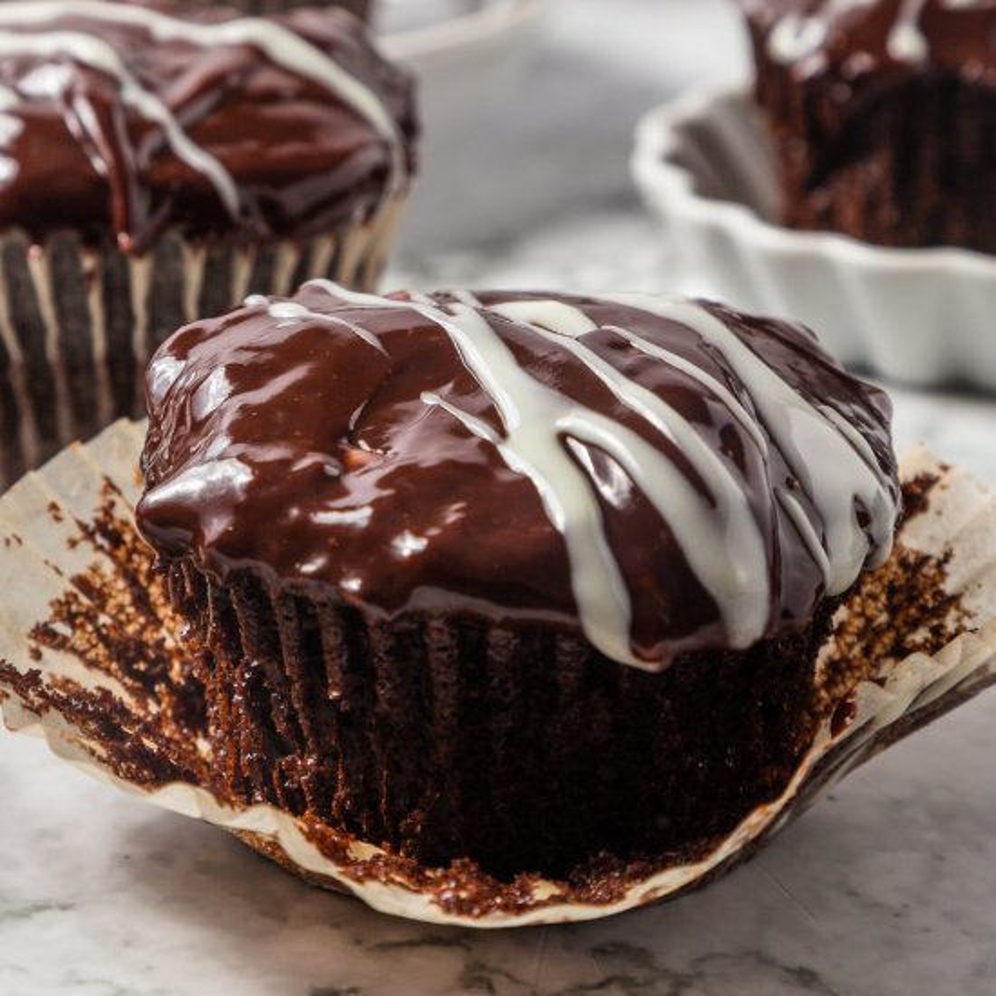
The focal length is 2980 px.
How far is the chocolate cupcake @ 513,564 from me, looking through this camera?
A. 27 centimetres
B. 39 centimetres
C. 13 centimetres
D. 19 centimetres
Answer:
A
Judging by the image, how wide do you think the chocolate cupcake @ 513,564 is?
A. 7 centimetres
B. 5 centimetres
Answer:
A
